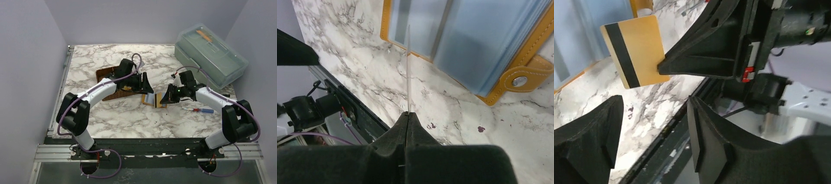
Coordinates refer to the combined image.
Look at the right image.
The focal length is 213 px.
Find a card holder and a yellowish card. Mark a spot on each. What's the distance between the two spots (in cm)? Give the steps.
Card holder: at (565, 18), depth: about 20.7 cm
Yellowish card: at (634, 50), depth: about 21.5 cm
Difference across the image: about 7.4 cm
Depth difference = 21.5 - 20.7 = 0.8 cm
Total distance = sqrt(difference across the image^2 + depth difference^2) = sqrt(7.4^2 + 0.8^2) = 7.4 cm
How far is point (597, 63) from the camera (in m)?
0.262
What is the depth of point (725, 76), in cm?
22.5
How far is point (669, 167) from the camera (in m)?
0.437
